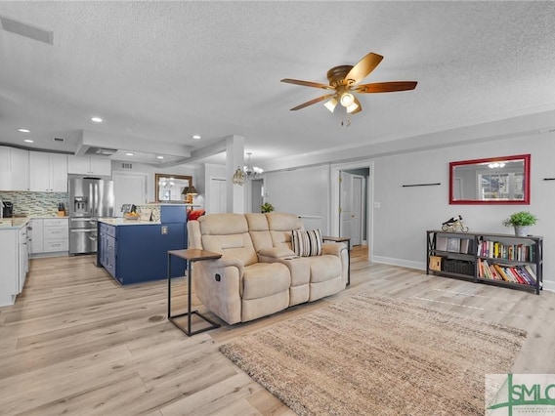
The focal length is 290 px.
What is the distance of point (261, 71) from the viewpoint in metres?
2.79

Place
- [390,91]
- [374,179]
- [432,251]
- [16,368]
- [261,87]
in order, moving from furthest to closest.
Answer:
[374,179] > [432,251] > [261,87] > [390,91] > [16,368]

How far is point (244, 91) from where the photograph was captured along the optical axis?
327 centimetres

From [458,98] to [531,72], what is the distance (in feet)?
2.34

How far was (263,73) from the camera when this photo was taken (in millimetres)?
2832

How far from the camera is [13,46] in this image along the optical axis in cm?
230

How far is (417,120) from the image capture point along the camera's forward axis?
14.4ft

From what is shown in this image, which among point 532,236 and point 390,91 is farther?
point 532,236

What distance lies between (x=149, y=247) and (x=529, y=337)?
4.45 meters

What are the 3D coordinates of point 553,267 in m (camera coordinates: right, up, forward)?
(3.71, -0.80, 4.01)

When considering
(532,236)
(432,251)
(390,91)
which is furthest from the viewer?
(432,251)

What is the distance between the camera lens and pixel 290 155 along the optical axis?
729 centimetres

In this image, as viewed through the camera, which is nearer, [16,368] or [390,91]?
[16,368]

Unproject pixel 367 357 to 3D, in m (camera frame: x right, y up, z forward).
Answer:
(0.67, -1.11, 2.18)

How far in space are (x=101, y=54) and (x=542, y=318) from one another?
15.9 feet

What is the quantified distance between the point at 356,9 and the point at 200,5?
0.99 meters

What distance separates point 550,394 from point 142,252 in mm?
4397

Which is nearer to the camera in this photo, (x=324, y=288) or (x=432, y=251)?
(x=324, y=288)

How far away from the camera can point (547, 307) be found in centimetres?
337

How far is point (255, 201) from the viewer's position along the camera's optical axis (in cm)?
973

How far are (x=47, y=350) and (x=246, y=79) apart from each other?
2.91m

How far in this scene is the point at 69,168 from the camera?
21.6 feet

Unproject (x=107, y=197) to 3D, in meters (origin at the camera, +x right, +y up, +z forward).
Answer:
(-3.99, 0.24, 6.82)
